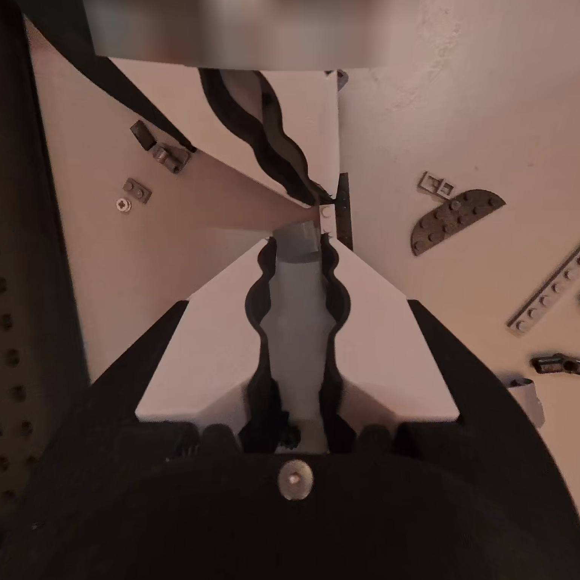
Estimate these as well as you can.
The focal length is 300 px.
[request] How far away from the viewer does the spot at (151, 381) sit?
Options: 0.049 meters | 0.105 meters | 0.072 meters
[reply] 0.072 meters
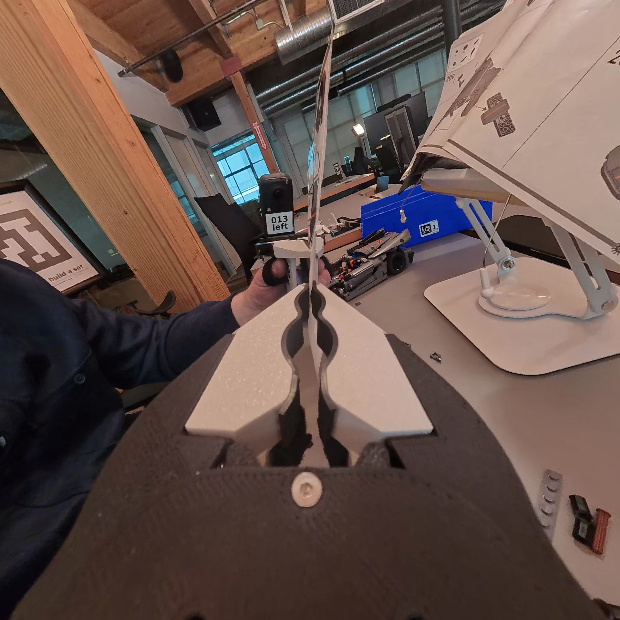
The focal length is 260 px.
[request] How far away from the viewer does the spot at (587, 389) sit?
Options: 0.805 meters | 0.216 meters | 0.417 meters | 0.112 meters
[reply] 0.216 meters
